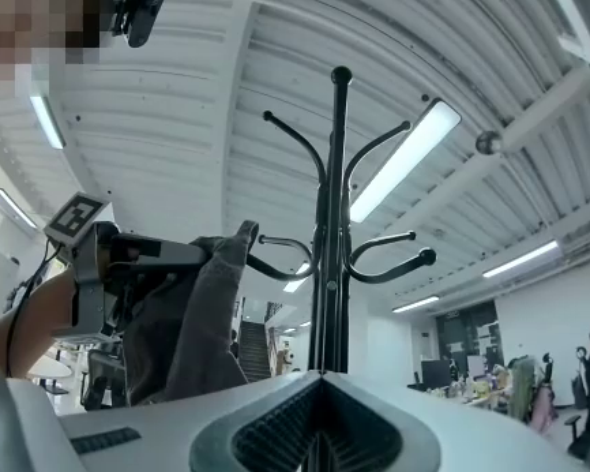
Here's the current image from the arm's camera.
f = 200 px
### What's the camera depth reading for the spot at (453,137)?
4.6 ft

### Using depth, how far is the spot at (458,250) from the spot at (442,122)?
7.8 ft

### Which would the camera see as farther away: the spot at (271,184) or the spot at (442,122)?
the spot at (271,184)

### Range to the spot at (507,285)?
8.8 ft

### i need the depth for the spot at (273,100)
4.9 ft

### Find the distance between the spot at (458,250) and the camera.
8.3 ft

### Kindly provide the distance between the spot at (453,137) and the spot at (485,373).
11.1 ft

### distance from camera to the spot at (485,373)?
6.3 ft

